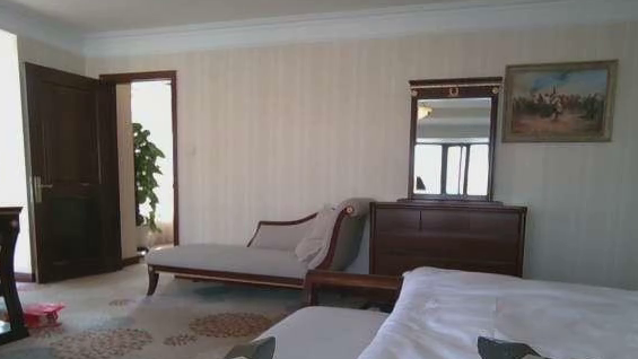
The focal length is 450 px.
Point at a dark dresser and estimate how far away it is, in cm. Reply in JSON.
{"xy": [475, 237], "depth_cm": 327.9}
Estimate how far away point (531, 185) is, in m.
3.588
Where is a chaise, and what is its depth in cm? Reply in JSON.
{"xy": [322, 241], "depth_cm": 348.6}
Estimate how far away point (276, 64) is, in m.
4.070
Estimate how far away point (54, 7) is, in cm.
384.9
